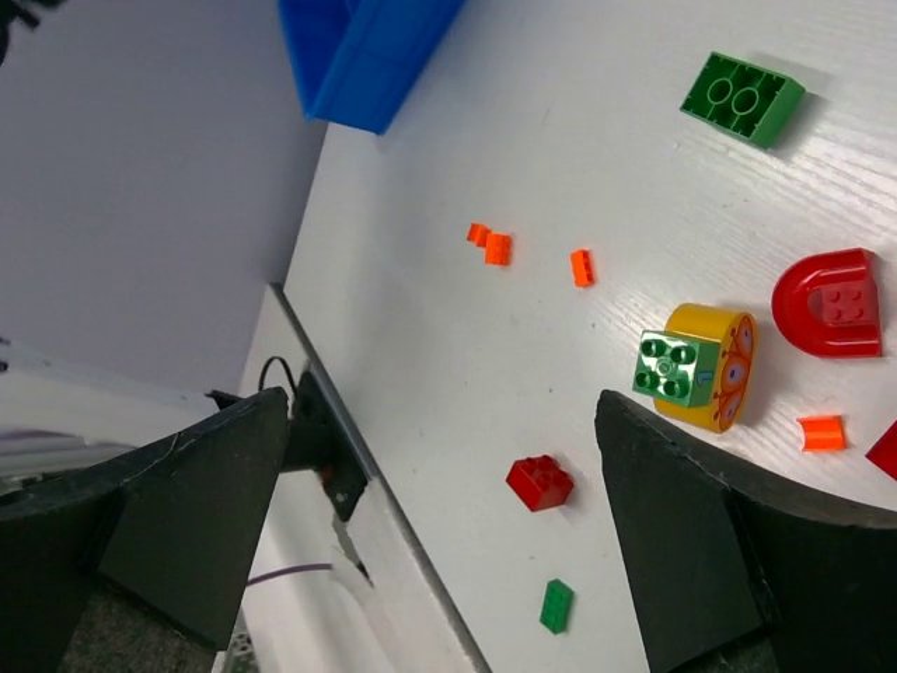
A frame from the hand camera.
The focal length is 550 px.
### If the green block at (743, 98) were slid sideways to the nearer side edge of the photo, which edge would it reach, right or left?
Right.

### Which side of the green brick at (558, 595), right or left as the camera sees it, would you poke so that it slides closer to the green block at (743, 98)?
Left.

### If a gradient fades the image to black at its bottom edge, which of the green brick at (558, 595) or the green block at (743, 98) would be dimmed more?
The green brick.

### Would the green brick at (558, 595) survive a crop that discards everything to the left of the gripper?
Yes.

